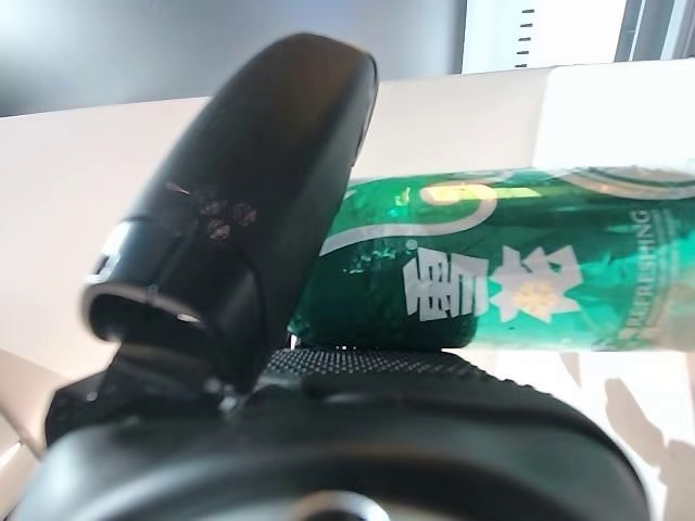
Operator: What's the z-distance of the point at (559, 238) from the camera (millimeters)? Leave out the unit.
Robot: 76
